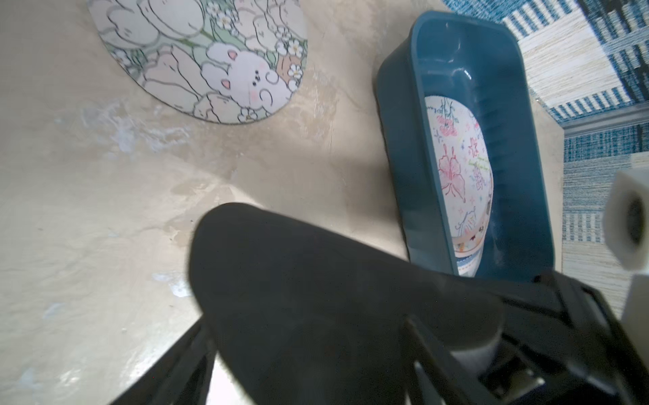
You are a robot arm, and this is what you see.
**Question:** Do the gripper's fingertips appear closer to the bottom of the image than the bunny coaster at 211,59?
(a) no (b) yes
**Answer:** b

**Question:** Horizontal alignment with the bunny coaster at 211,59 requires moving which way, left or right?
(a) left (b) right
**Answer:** a

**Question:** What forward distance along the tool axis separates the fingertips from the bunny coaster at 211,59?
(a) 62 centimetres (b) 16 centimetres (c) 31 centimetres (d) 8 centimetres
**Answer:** b

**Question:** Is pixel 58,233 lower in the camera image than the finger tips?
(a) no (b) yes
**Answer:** a

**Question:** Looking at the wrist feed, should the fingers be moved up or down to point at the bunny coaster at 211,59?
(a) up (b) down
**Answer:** a

